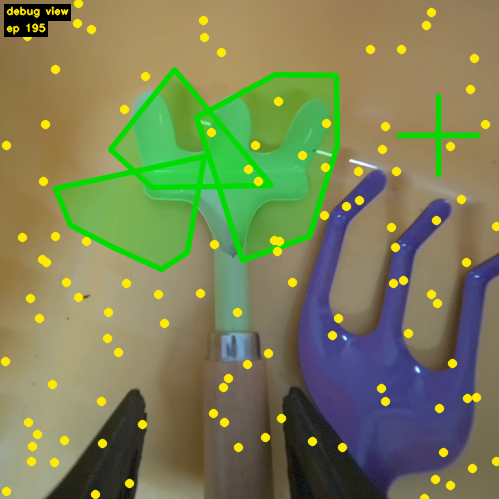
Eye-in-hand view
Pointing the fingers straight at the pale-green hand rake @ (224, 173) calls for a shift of 0.2 cm right and 6.0 cm up.
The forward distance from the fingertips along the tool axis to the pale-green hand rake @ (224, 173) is 5.2 cm.
